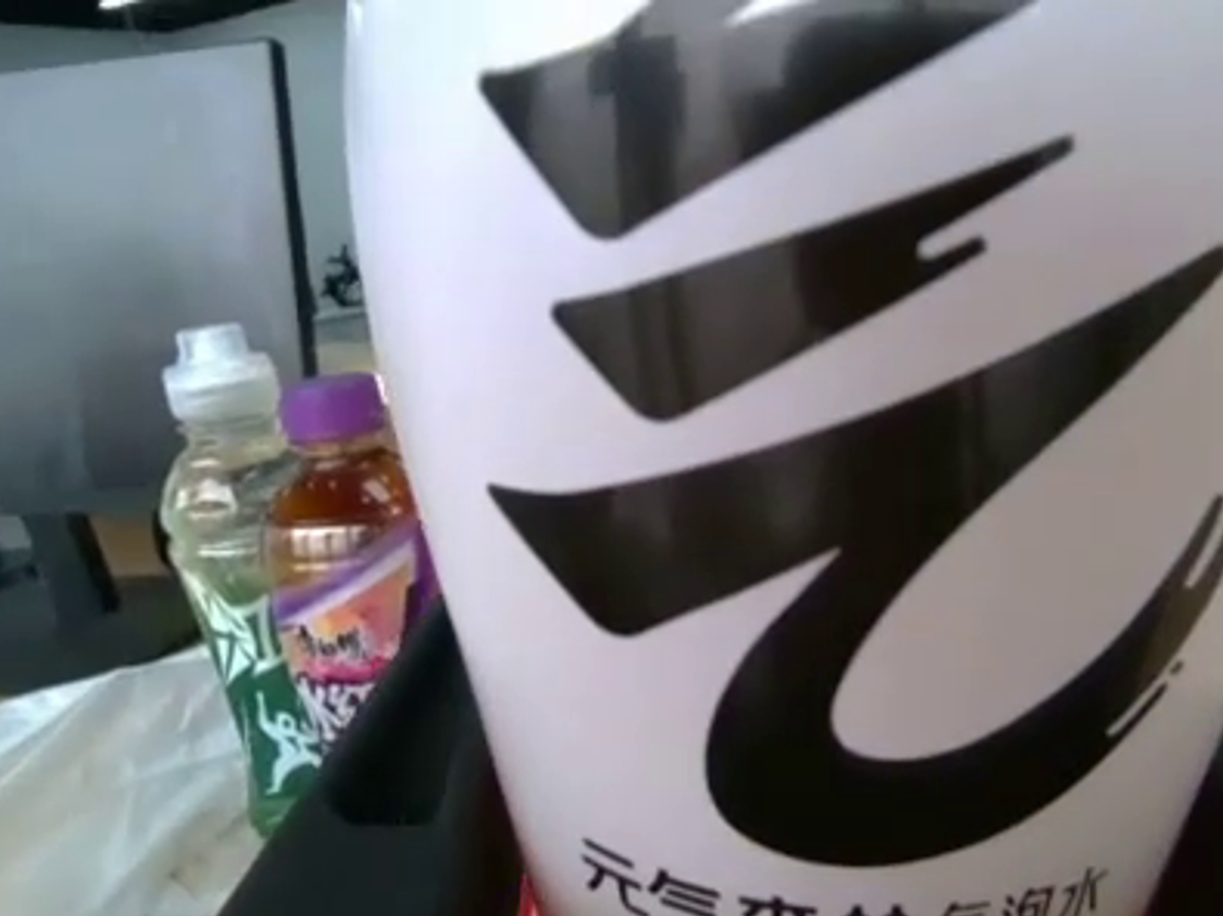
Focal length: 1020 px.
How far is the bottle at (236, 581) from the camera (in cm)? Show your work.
True size ≈ 21.4 cm
Endpoints: (215, 325), (258, 831)
Size in the image = √((258 - 215)² + (831 - 325)²) = 508 px
Distance from the camera = focal length · true size / size in the image = 1020 · 21.4 / 508 = 43.0 cm
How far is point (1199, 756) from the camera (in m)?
0.077
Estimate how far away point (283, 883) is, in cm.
7.3
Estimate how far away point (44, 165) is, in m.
0.680
